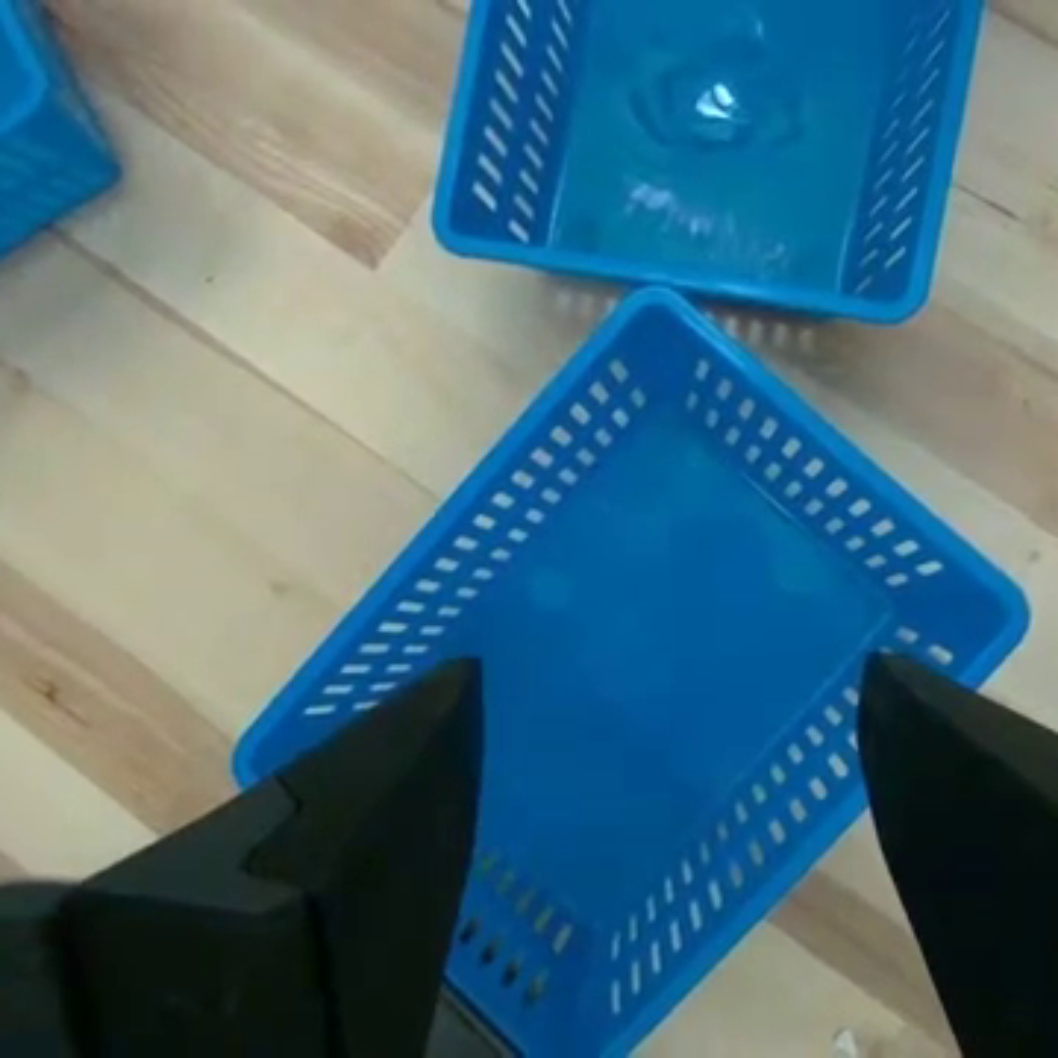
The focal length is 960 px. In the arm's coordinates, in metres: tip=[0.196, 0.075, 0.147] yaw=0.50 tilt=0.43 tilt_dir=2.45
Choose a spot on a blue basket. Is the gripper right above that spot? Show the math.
Blue basket: pixel (650, 630)
Going straight down, the gripper lands at: (720, 618)
Error right in the image ≈ -0.020 m
Error up in the image ≈ -0.003 m
Image right, in the arm's axes = (cos(yaw), sin(yaw)) = (cos(0.50), sin(0.50)) = (0.878, 0.479)
Image up, in the arm's axes = (-sin(yaw), cos(yaw)) = (-0.479, 0.878)
Move = error right × image right + error up × image up = -0.020 × (0.878, 0.479) + (-0.003) × (-0.479, 0.878) = (-0.016, -0.012) m
Target = tip + move = (0.196, 0.075) + (-0.016, -0.012) = (0.180, 0.063) m
Length of the move = √((-0.016)² + (-0.012)²) = 0.02000 m
Lined up (within 0.02 m)? 0.02000 ≥ 0.02, so no
